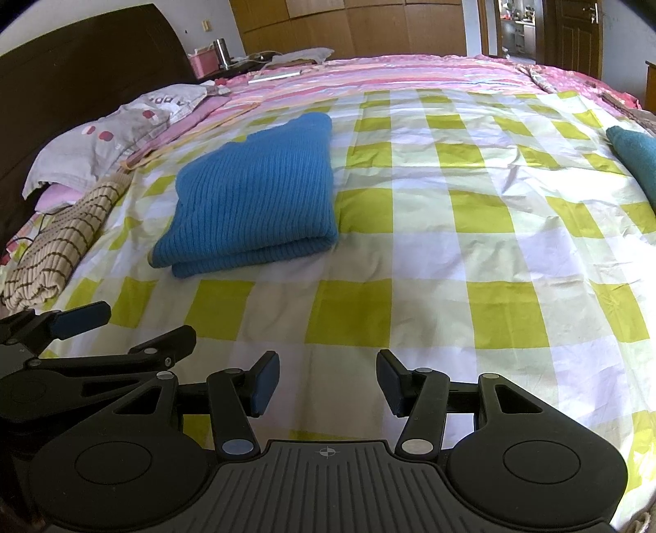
[request] Report the depth value at point (x=278, y=41). Answer in a sentence.
[reply] Seen from the camera, point (x=278, y=41) lies at a depth of 1.80 metres.
[request] distance from camera to point (x=125, y=399)? Answer in a sentence.
[reply] The distance between the lens and point (x=125, y=399) is 0.07 metres.
[request] Checking: how far is point (x=477, y=41) from my camera right now? Answer in a sentence.
[reply] Along the camera's viewing axis, point (x=477, y=41) is 1.73 metres out.
[request] Estimate how far point (x=457, y=270) lies from point (x=125, y=399) in the physical scene. Answer in a sentence.
[reply] Going straight from point (x=125, y=399) to point (x=457, y=270) covers 0.22 metres.
[request] Point (x=350, y=26) and point (x=328, y=30): distance? Answer in a sentence.
[reply] The vector from point (x=350, y=26) to point (x=328, y=30) has a length of 0.17 metres.
[request] Where along the depth axis is point (x=457, y=270), counting from the camera? Answer in a sentence.
[reply] Relative to the camera, point (x=457, y=270) sits at a depth of 0.22 metres.
[request] Quick one: depth of point (x=350, y=26)? Answer in a sentence.
[reply] Point (x=350, y=26) appears at a camera distance of 1.64 metres.
